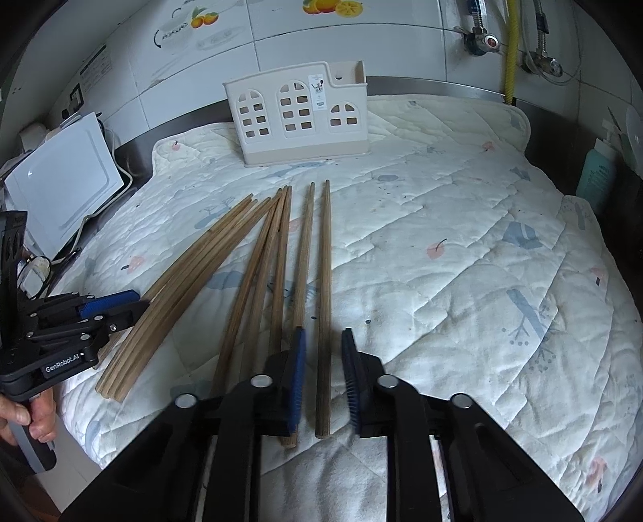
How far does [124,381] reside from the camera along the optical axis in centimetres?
11.9

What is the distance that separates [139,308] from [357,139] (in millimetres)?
324

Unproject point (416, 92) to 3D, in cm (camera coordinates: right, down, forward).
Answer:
(15.8, -29.8, 30.4)

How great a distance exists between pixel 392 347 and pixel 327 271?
6.7 cm

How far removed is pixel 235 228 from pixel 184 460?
0.201m

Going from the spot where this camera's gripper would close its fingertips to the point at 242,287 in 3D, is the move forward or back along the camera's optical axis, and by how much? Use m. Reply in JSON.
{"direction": "forward", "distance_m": 0.035}

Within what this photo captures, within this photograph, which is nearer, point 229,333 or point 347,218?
point 229,333

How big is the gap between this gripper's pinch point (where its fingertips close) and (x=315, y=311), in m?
0.023

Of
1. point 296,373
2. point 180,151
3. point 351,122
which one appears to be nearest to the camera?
point 296,373

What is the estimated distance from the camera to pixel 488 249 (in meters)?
0.163

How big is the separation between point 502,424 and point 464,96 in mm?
446

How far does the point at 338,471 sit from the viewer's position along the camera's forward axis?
84 millimetres

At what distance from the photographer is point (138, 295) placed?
0.578 feet

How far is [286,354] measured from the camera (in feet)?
0.324

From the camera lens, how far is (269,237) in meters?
0.199

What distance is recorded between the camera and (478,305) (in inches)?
5.17

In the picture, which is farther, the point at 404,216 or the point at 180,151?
the point at 180,151

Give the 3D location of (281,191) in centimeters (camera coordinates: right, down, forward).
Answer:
(-4.2, -8.8, 25.4)

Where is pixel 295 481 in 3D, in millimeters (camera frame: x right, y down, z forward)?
(-12, 94, 82)

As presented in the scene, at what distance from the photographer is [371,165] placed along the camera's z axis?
289mm

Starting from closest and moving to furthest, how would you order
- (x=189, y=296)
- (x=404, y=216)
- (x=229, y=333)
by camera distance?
1. (x=229, y=333)
2. (x=189, y=296)
3. (x=404, y=216)

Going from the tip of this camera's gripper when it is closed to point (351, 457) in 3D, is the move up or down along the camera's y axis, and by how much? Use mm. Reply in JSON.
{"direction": "down", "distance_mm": 47}

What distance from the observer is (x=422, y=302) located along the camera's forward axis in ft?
0.464

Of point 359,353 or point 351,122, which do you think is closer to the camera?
point 359,353

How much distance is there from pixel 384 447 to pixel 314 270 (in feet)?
0.396

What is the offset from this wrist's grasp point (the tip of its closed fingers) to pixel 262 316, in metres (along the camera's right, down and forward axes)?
(-0.037, -0.010, 0.020)

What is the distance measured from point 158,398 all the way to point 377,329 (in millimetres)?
143
